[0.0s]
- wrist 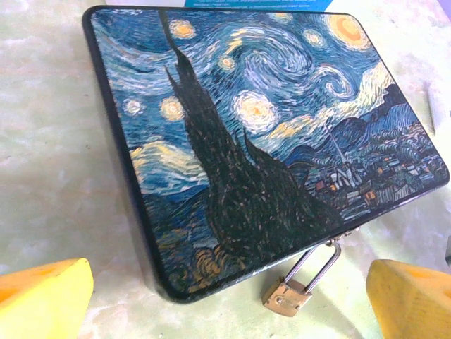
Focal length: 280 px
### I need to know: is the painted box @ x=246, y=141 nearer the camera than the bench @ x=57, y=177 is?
yes

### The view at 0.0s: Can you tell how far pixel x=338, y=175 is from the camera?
~0.183m

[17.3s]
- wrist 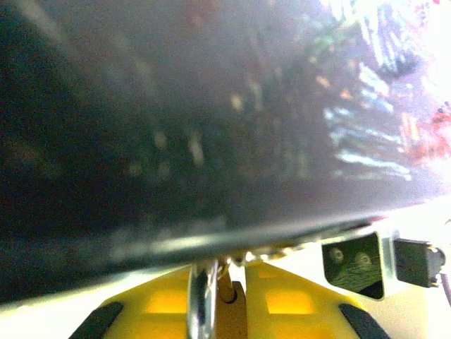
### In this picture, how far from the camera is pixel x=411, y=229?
~0.158m

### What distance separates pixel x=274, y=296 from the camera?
~0.069m

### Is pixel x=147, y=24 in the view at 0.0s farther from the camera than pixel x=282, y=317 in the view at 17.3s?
yes

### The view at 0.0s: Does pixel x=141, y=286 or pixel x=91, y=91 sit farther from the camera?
pixel x=91, y=91

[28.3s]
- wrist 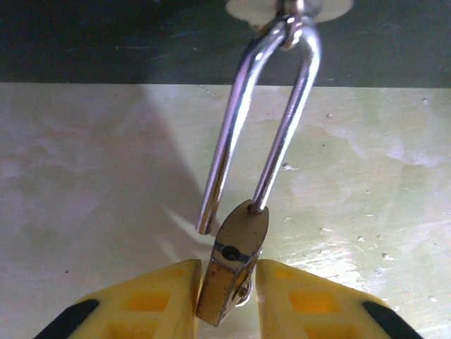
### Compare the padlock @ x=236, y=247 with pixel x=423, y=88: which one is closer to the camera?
the padlock @ x=236, y=247

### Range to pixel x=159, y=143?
~0.105m

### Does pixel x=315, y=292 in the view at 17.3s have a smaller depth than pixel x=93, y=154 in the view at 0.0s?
yes

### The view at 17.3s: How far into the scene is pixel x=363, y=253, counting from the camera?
~0.162m

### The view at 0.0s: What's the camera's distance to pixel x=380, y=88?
~0.233m

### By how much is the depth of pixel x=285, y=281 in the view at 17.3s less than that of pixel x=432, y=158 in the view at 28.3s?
0.040m

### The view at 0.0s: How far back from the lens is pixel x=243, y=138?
~0.168m

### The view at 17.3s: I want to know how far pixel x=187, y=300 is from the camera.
~0.066m

